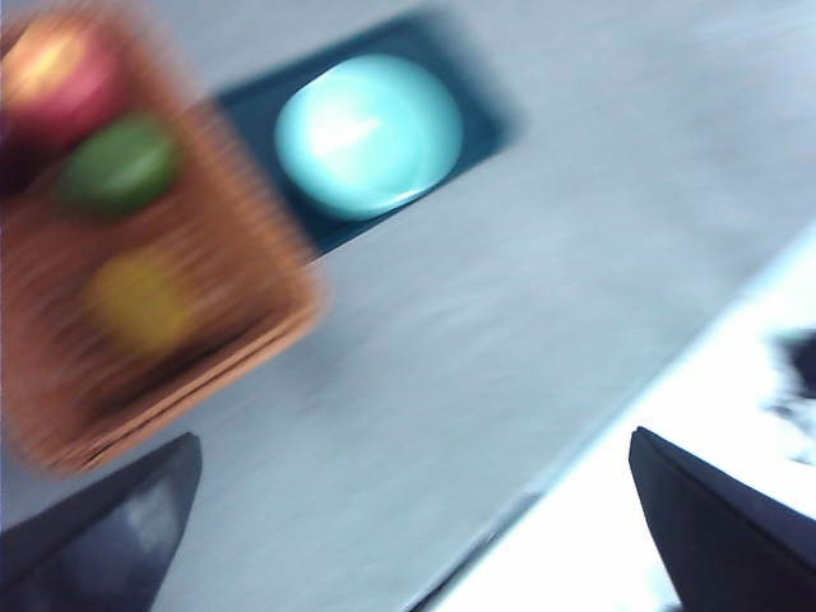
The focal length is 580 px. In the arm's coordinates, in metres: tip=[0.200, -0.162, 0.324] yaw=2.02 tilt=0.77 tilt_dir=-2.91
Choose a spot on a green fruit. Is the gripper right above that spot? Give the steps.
Green fruit: at (129, 162)
Spot straight below the gripper: (328, 517)
Offset right in the image ~ -0.149 m
Offset up in the image ~ 0.222 m
Image right, in the arm's axes = (cos(yaw), sin(yaw)) = (cos(2.02), sin(2.02)) = (-0.434, 0.901)
Image up, in the arm's axes = (-sin(yaw), cos(yaw)) = (-0.901, -0.434)
Move = offset right * image right + offset up * image up = -0.149 * (-0.434, 0.901) + 0.222 * (-0.901, -0.434) = (-0.135, -0.231) m
Goal = tip + move = (0.200, -0.162) + (-0.135, -0.231) = (0.065, -0.393) m
Length of the move = sqrt((-0.135)**2 + (-0.231)**2) = 0.268 m
Lined up (within 0.02 m)? 0.268 >= 0.02, so no
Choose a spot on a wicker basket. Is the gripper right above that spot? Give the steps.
Wicker basket: at (83, 402)
Spot straight below the gripper: (328, 517)
Offset right in the image ~ -0.165 m
Offset up in the image ~ 0.071 m
Image right, in the arm's axes = (cos(yaw), sin(yaw)) = (cos(2.02), sin(2.02)) = (-0.434, 0.901)
Image up, in the arm's axes = (-sin(yaw), cos(yaw)) = (-0.901, -0.434)
Move = offset right * image right + offset up * image up = -0.165 * (-0.434, 0.901) + 0.071 * (-0.901, -0.434) = (0.008, -0.179) m
Goal = tip + move = (0.200, -0.162) + (0.008, -0.179) = (0.208, -0.341) m
Length of the move = sqrt(0.008**2 + (-0.179)**2) = 0.179 m
Lined up (within 0.02 m)? 0.179 >= 0.02, so no
